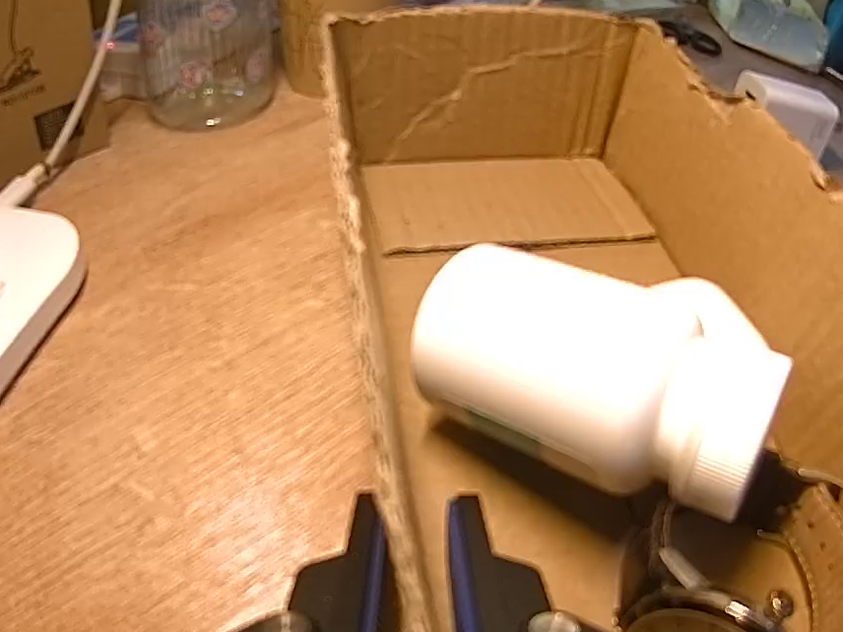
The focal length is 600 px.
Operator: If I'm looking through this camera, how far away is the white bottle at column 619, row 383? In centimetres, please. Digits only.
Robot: 10.3
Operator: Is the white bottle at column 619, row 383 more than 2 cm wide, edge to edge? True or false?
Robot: true
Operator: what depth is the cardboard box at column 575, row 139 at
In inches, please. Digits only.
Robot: 9.1
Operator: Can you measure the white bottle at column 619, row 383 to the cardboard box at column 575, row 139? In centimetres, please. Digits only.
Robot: 16.3
